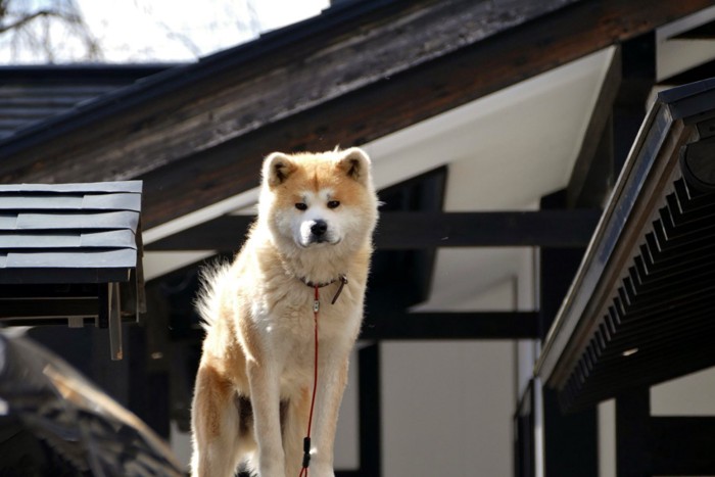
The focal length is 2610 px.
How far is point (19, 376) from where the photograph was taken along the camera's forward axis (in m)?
4.06

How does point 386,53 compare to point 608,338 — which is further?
point 386,53

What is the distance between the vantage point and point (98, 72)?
19221 millimetres

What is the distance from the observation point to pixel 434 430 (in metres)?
25.3

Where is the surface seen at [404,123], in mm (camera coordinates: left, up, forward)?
(-254, 617, 13944)

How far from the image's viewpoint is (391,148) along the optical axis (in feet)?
51.6

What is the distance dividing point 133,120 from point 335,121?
3.59ft

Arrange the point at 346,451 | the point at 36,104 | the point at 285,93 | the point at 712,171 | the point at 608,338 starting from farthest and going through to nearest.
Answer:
the point at 346,451
the point at 36,104
the point at 285,93
the point at 608,338
the point at 712,171

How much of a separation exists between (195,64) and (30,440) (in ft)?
30.6

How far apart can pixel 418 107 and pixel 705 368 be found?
7.75 feet

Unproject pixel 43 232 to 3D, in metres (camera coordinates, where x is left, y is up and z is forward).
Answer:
(0.90, 0.02, 7.51)

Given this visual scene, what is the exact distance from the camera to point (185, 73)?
13.6m

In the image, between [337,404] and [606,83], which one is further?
[606,83]

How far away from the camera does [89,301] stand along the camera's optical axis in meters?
7.87

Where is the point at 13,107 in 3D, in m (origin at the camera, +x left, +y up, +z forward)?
(2.40, 0.91, 18.23)

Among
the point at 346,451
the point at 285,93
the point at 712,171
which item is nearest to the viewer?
the point at 712,171

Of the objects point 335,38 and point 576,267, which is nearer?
point 335,38

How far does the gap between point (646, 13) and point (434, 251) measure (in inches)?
239

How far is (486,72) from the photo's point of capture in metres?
14.0

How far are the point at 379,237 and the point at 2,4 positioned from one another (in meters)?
14.8

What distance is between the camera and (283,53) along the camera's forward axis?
45.0ft

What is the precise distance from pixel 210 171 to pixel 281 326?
4399 millimetres

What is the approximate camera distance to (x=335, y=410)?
972 centimetres
